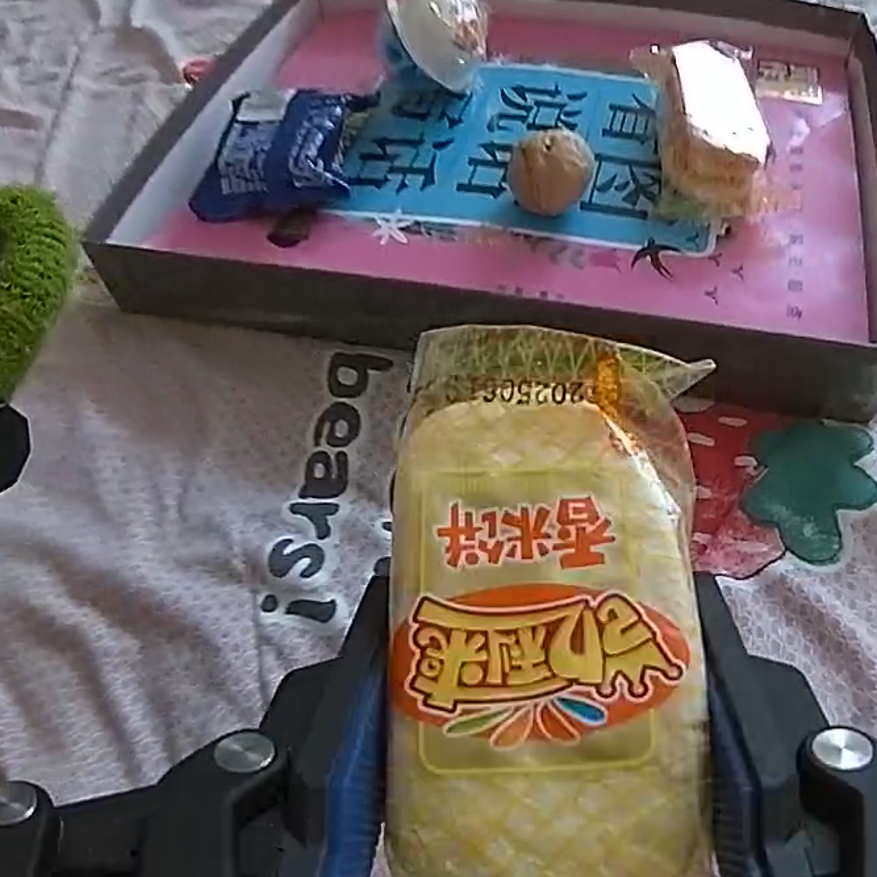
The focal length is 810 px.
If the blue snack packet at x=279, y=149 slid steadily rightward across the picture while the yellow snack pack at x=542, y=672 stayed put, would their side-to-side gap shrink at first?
Yes.

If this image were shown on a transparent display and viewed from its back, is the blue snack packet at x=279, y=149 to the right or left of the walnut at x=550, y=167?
Right.

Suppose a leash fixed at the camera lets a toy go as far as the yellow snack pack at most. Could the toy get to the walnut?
No.

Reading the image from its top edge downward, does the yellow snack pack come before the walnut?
No.

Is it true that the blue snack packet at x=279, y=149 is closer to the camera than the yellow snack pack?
No.

